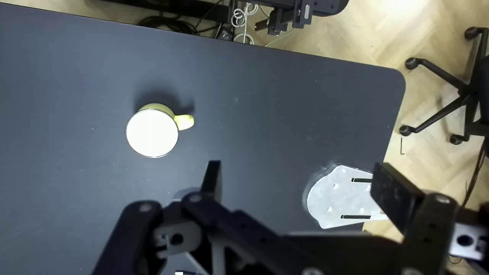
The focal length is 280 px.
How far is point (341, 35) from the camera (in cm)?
136.5
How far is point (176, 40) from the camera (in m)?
0.557
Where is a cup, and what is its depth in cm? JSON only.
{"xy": [153, 127], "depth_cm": 51.8}
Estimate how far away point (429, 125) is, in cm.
153.4
